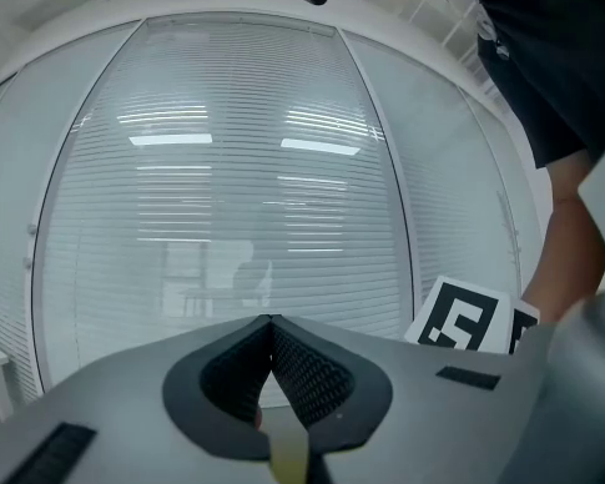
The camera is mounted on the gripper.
- how far between the surface at (425, 342) and the surface at (396, 328)
Give it in centimeters.
- 43.7 centimeters
- Tell me how far into the scene the surface at (319, 149) sits, measured from the camera. Give it in centimeters.
- 51.8 centimeters
- Say which is more distant from the camera: the surface at (396, 328) or the surface at (347, 62).
- the surface at (347, 62)
- Looking at this photo, is the surface at (425, 342) farther from the camera than the surface at (165, 107)?
- no
